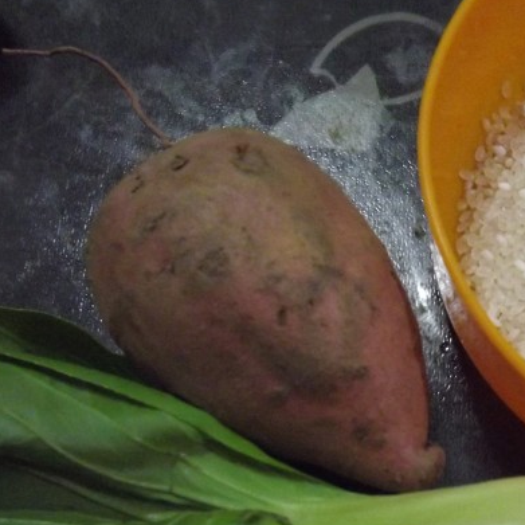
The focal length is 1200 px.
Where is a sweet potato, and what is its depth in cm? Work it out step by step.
Pixel: (266, 306)
Endpoints: (134, 169), (435, 478)
Span in pixels = √((435 - 134)² + (478 - 169)²) = 431 px
Actual span ≈ 10.9 cm
Distance from the camera = focal length · actual span / span in pixels = 1200 · 10.9 / 431 = 30.3 cm
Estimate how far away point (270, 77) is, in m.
0.389
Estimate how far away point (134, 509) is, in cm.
30.1
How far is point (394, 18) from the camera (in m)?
0.397
